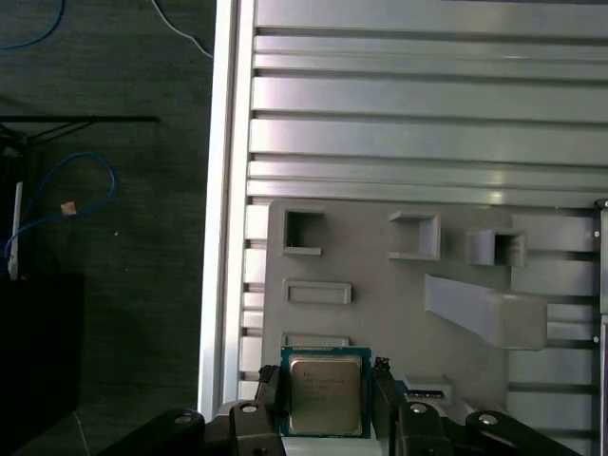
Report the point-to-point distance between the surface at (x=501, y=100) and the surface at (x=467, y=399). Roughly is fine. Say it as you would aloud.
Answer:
Twenty-seven centimetres
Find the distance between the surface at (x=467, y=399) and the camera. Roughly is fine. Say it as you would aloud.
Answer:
Thirty-three centimetres
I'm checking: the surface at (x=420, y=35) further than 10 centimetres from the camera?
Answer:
Yes
